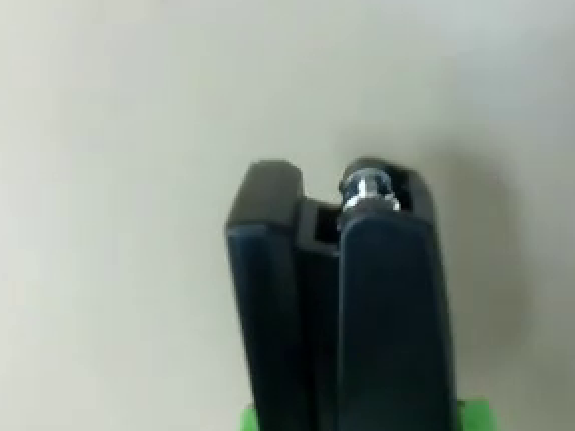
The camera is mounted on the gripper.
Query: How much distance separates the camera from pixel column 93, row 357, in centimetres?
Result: 22.6 centimetres.
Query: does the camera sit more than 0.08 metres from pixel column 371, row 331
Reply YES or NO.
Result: YES.
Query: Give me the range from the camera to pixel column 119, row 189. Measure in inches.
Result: 7.8 inches.
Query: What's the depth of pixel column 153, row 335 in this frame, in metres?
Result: 0.213 metres.
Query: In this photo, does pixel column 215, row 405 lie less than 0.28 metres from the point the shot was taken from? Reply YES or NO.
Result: YES.
